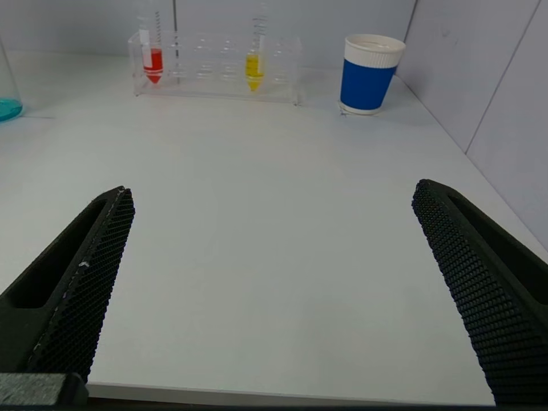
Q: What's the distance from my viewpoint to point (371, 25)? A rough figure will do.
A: 26 in
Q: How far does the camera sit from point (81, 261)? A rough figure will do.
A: 3 in
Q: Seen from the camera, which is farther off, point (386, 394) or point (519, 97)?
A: point (519, 97)
